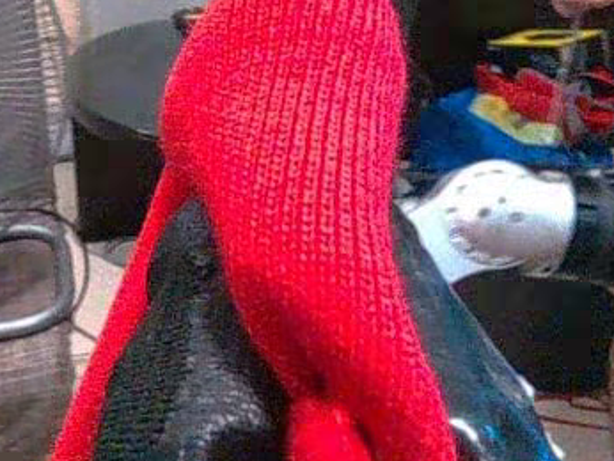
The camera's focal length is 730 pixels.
From the camera's point of view, which is nearer: the red knit near [300, 204] or pixel [440, 222]?
Answer: The red knit near [300, 204] is in front.
From where the camera is, is pixel [135, 399] the more distant one compared to pixel [52, 286]?
Answer: no
how far away is pixel [206, 22] from the camera in this shot
Answer: Estimated at 2.9 inches.
Tell me how far into the scene pixel [54, 279] sits, measured from the camera.
Answer: Maybe 37.5 inches.
what is distance of pixel [440, 300] to the camera
Answer: That's 2.8 inches.
Estimate the distance from the camera to pixel [217, 167].
Answer: 2.6 inches or so.
